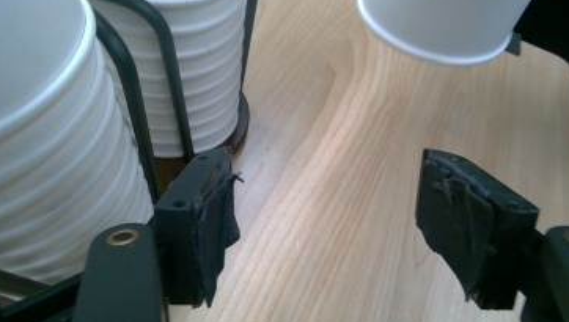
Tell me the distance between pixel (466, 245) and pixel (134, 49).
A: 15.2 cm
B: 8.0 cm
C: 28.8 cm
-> A
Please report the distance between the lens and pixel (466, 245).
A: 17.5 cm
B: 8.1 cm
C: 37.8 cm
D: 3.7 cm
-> B
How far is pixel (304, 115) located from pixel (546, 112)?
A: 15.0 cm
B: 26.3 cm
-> B
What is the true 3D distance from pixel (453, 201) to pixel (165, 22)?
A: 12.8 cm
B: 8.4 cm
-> A
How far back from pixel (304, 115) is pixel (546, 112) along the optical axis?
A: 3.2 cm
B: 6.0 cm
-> B
